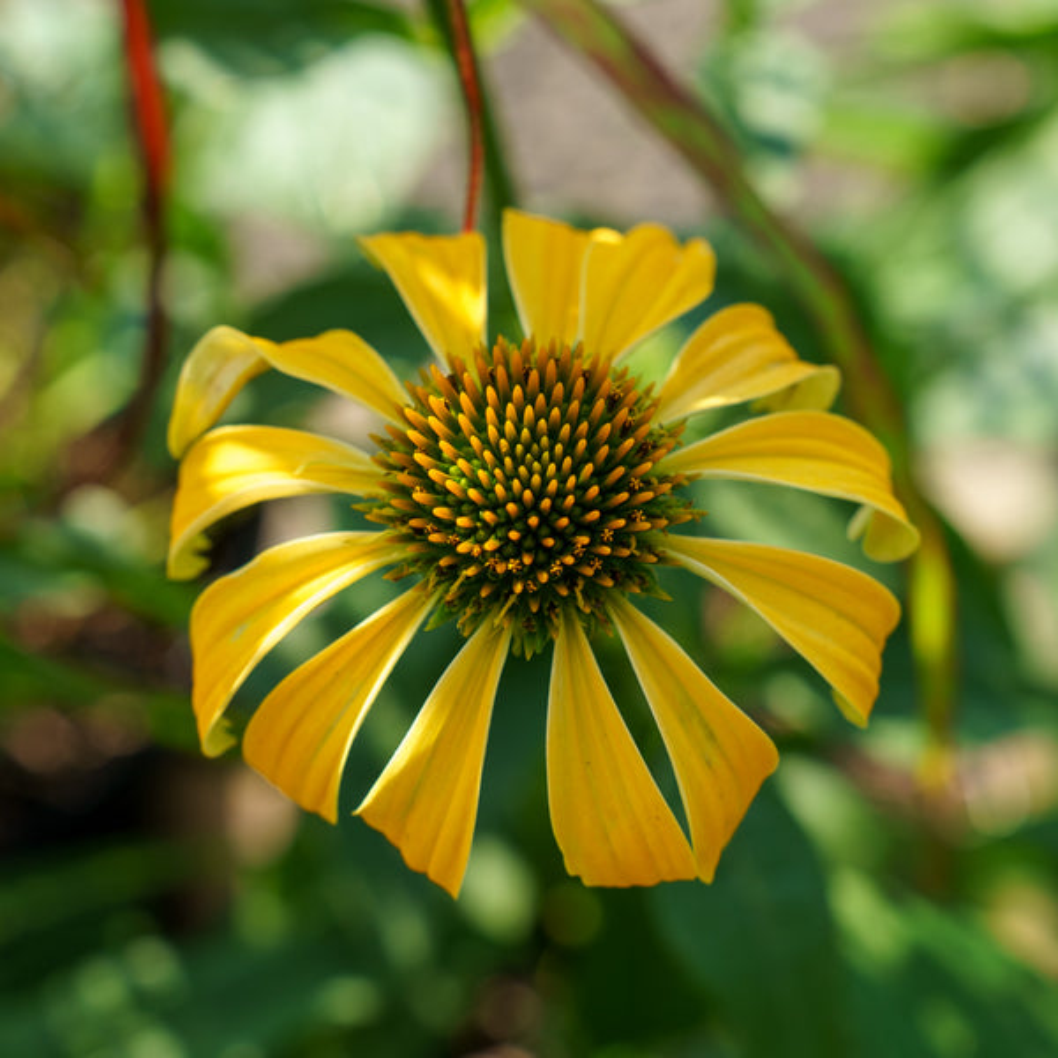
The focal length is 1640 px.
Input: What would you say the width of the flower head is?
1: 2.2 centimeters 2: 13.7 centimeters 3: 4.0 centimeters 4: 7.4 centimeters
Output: 4
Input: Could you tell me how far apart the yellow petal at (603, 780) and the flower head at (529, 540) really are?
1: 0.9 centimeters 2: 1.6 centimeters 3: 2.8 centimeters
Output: 3
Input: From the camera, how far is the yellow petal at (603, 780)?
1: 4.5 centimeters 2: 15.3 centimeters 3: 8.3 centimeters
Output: 2
